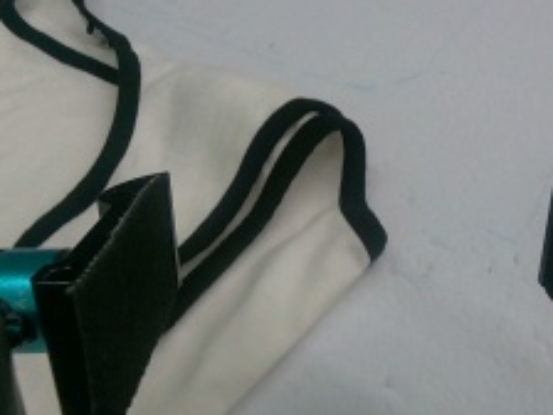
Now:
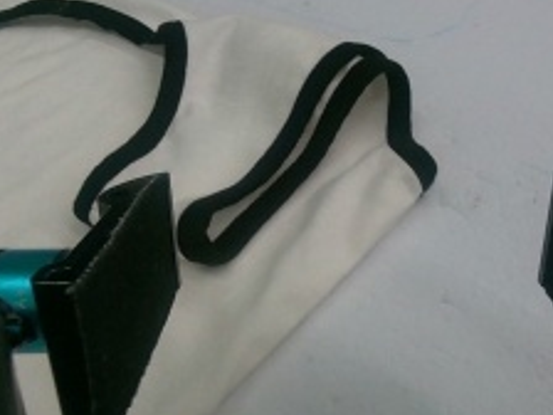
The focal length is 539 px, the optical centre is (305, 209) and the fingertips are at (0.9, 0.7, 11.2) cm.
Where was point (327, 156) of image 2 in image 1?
[273, 218]
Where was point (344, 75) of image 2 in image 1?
[295, 132]
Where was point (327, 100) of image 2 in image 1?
[275, 158]
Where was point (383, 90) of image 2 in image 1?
[338, 146]
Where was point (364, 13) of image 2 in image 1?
[329, 57]
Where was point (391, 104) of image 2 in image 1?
[346, 162]
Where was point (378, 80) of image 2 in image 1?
[332, 137]
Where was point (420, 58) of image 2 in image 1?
[383, 107]
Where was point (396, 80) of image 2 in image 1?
[351, 138]
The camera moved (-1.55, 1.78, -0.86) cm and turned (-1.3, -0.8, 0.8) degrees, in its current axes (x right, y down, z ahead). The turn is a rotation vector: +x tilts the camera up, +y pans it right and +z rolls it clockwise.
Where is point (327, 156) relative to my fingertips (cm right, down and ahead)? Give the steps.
Match in image 1: (273, 218)
Lens distortion: small
With the camera's turn undone = (273, 218) rotated by (1.3, 0.8, -0.8) degrees = (281, 206)
Disparity in y = 206 - 156 = 50 px
Pixels from centre = 206 - 209 = -3 px
Depth = (focal length * move down - pixels from centre * move ahead) / disparity = (539 * 1.78 - (-3) * (-0.86)) / 50 = (959.42 - 2.58) / 50 = 956.84 / 50 = 19.1 cm
Right of the camera = (x - centre x) * depth / focal length = (327 - 305) * 19.1 / 539 = 0.8 cm
Down from the camera = (y - centre y) * depth / focal length = (156 - 209) * 19.1 / 539 = -1.9 cm
Offset = (right, down, depth) - fingertips = (0.8, -1.9, 19.1) - (0.9, 0.7, 11.2) = (-0.1, -2.6, 7.9) cm
Would the fingertips close on that exact spot? no
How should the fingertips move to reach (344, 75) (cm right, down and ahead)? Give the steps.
Match in image 1: (295, 132)
Lens distortion: small
With the camera's turn undone = (295, 132) rotated by (1.3, 0.8, -0.8) degrees = (301, 120)
Disparity in y = 120 - 75 = 45 px
Pixels from centre = 120 - 209 = -89 px
Depth = (focal length * move down - pixels from centre * move ahead) / disparity = (539 * 1.78 - (-89) * (-0.86)) / 45 = (959.42 - 76.54) / 45 = 882.88 / 45 = 19.6 cm
Right of the camera = (x - centre x) * depth / focal length = (344 - 305) * 19.6 / 539 = 1.4 cm
Down from the camera = (y - centre y) * depth / focal length = (75 - 209) * 19.6 / 539 = -4.9 cm
Offset = (right, down, depth) - fingertips = (1.4, -4.9, 19.6) - (0.9, 0.7, 11.2) = (0.5, -5.6, 8.4) cm
Would the fingertips close on that exact spot? no
